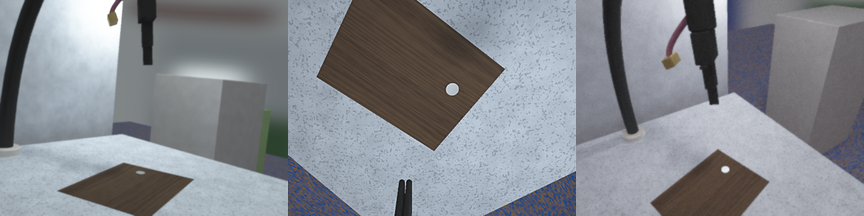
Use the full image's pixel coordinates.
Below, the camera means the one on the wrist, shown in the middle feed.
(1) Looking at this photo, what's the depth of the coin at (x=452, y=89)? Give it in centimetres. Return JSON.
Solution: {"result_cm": 40.0}
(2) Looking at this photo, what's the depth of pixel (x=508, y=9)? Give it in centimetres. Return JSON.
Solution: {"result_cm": 35.6}
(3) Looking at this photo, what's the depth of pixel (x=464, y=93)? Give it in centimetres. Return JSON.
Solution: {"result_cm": 40.6}
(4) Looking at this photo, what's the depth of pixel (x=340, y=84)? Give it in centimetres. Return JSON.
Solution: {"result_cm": 39.8}
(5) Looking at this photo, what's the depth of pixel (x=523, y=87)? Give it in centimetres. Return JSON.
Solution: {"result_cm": 40.3}
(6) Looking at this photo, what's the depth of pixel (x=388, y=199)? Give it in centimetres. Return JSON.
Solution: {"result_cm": 50.7}
